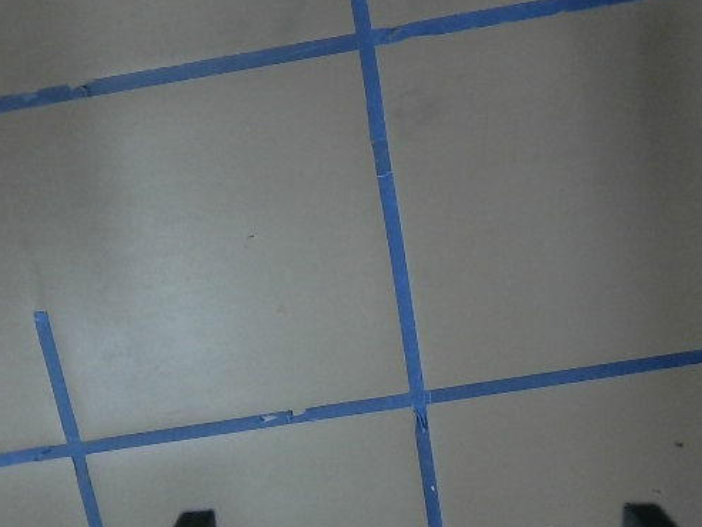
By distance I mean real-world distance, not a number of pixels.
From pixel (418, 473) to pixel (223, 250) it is 20.9 centimetres.
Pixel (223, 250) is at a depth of 44.6 centimetres.
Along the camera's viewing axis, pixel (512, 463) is 46.5 centimetres out.
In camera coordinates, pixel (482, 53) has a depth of 41.8 centimetres.
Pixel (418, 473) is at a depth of 46.9 centimetres.
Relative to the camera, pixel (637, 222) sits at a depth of 43.2 centimetres.
